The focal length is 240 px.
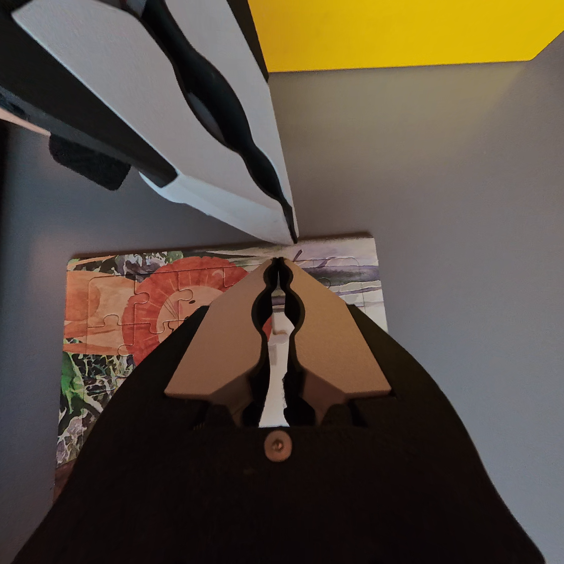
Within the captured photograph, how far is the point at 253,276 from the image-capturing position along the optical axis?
0.116 metres

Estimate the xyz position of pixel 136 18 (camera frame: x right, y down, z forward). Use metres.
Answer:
(-0.038, -0.070, 0.062)

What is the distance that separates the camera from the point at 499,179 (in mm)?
170

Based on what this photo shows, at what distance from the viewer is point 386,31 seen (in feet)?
0.523

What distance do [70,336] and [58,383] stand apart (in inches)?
1.20

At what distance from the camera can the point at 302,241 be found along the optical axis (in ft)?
0.549

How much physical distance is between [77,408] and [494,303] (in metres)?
0.281

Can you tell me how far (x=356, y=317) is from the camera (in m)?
0.090

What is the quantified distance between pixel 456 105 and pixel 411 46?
0.176ft

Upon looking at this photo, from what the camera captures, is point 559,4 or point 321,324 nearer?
point 321,324

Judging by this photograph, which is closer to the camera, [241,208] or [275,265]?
[241,208]

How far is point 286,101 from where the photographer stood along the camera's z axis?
185 millimetres

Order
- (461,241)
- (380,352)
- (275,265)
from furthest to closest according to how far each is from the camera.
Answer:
1. (461,241)
2. (275,265)
3. (380,352)

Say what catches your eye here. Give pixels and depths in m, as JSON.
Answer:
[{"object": "board", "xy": [278, 335], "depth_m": 0.157}]

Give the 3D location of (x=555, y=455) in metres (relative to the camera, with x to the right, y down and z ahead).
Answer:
(0.164, 0.104, 0.142)

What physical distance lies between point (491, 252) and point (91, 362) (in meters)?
0.280

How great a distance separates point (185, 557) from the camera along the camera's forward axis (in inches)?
1.46

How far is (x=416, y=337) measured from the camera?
0.509 ft
